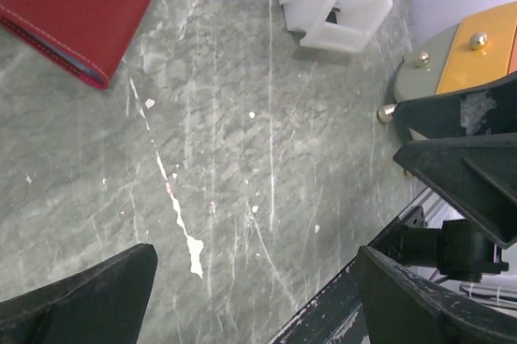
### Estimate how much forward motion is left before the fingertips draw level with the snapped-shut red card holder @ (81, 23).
Looks like 15.5 centimetres.

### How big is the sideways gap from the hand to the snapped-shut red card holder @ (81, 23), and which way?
12.3 centimetres left, roughly.

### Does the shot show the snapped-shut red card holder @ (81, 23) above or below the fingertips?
The snapped-shut red card holder @ (81, 23) appears above the fingertips in the shot.

